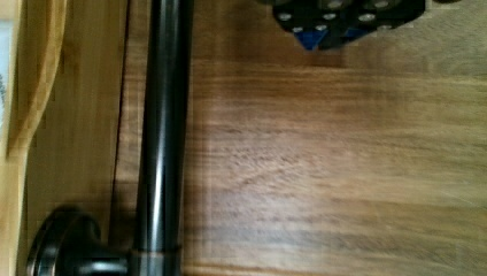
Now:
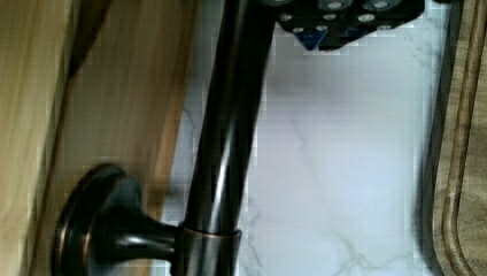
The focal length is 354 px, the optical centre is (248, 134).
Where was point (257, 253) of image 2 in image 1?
out of view
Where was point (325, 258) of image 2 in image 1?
out of view
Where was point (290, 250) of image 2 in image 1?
out of view
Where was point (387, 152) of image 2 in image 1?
hidden
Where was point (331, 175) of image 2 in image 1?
out of view
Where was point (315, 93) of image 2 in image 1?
out of view
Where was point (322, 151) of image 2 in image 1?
out of view
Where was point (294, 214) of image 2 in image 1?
out of view
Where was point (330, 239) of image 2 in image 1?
out of view
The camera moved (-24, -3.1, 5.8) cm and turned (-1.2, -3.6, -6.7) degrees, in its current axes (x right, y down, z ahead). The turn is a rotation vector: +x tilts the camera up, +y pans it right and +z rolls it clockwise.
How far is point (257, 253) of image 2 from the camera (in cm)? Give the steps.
Match in image 1: out of view, so can't triangulate
Depth ≈ 21.8 cm
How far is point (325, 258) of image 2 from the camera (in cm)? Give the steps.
Match in image 1: out of view, so can't triangulate
Depth ≈ 21.4 cm
